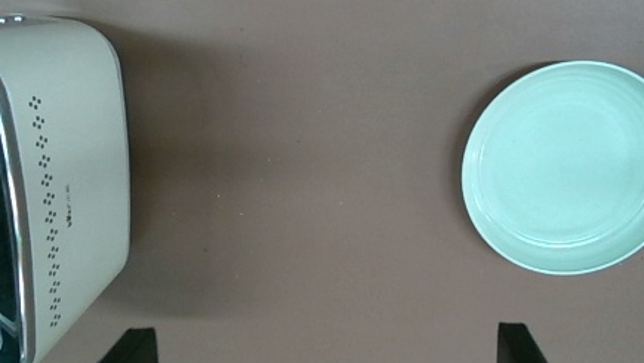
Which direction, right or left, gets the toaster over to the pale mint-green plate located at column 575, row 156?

right

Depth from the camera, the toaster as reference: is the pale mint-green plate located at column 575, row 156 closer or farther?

farther

